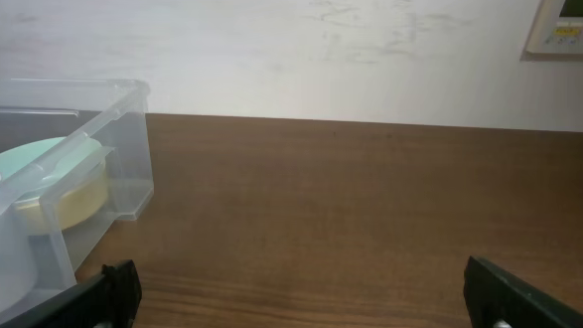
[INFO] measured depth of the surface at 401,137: 562 mm
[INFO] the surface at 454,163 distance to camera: 486 mm
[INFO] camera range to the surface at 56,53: 608 mm
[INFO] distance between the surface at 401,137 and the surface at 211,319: 431 mm
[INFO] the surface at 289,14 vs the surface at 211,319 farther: The surface at 289,14
